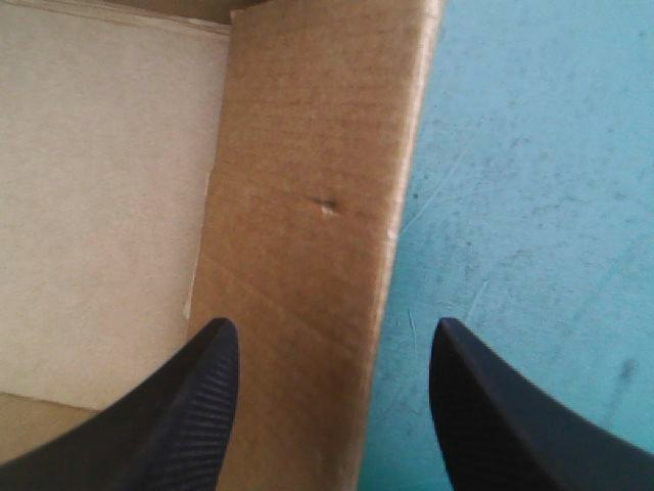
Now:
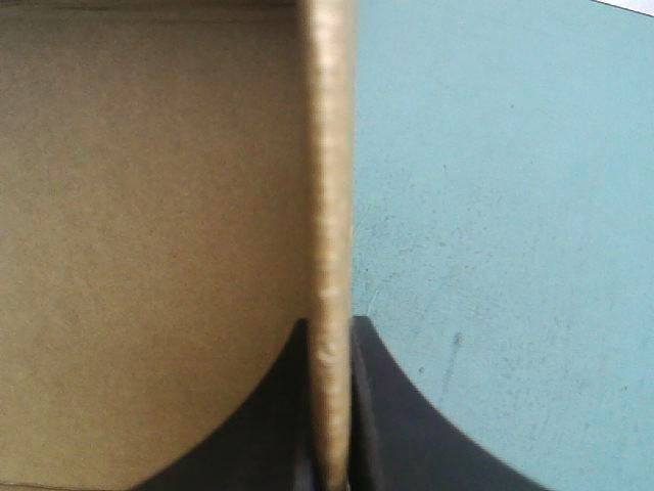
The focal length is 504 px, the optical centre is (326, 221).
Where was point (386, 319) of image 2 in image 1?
[500, 333]
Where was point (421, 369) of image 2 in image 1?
hidden
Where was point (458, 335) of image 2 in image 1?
[629, 362]
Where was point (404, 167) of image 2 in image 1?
[559, 31]
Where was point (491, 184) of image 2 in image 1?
out of view
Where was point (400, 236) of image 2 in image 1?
[538, 180]
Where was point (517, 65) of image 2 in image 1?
out of view
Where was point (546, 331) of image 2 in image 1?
out of view
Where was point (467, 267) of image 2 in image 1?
out of view
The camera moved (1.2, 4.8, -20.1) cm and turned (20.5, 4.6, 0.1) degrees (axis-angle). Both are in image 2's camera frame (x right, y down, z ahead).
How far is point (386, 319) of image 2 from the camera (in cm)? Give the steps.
Same point in image 1: (500, 333)
Lens distortion: small
Without the rotation = (500, 333) rotated by (-20.5, -4.6, -0.1) degrees = (480, 542)
Parallax in y = 542 - 319 = 223 px
Pixels from centre = 542 - 221 = 321 px
Depth = (focal length * move down - pixels from centre * move ahead) / parallax = (504 * 4.8 - 321 * (-20.1)) / 223 = (2419.2 - (-6452.1)) / 223 = 8871.3 / 223 = 39.8 cm
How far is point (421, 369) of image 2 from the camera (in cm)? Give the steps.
Same point in image 1: hidden, so can't triangulate
Depth ≈ 38.8 cm
